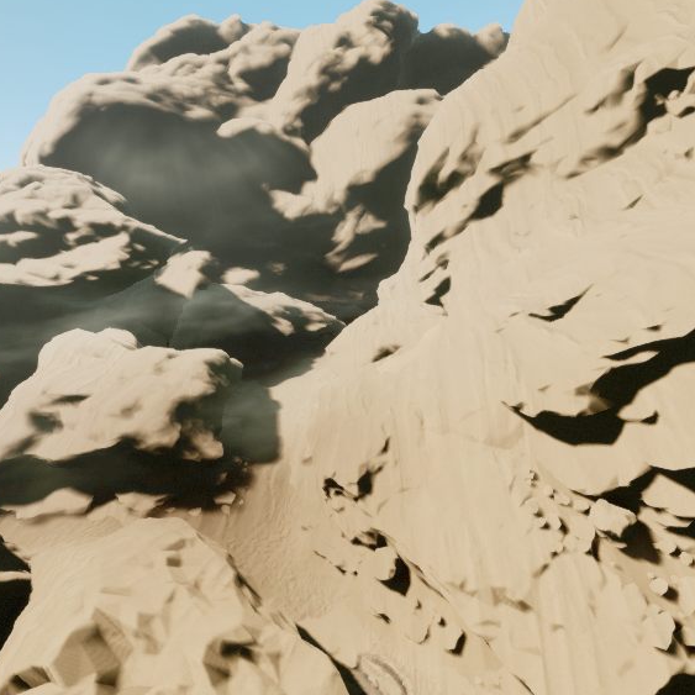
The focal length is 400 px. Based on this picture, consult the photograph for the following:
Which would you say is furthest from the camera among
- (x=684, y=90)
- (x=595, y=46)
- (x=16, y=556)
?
(x=595, y=46)

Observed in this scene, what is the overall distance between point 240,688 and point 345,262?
72.8 m

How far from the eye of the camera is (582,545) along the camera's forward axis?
43.6ft

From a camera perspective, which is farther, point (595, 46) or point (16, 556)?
point (595, 46)

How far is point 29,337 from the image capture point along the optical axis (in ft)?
138

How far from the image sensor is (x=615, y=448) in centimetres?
1415

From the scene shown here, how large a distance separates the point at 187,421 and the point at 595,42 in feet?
118

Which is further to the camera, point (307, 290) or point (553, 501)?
point (307, 290)

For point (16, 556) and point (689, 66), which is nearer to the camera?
point (16, 556)

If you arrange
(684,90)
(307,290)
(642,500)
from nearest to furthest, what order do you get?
(642,500)
(684,90)
(307,290)

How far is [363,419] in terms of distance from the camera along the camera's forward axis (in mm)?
21500

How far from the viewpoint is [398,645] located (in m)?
15.0

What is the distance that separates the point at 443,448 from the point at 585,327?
308 inches

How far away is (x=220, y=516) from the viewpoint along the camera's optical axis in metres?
21.5

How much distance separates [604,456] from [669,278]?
6.74 metres

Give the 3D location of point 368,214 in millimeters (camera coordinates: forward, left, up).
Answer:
(75907, -3910, 25179)

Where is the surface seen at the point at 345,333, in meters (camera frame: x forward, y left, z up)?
(34.33, 0.25, 1.12)

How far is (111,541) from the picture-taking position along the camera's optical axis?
1412 centimetres

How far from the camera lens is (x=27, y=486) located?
895 inches

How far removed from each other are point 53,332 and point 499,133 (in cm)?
4737

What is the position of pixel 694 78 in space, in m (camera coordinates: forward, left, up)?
(19.44, -16.43, 12.72)

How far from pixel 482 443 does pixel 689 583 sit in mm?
7774

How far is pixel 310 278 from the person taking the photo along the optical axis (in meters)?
76.8
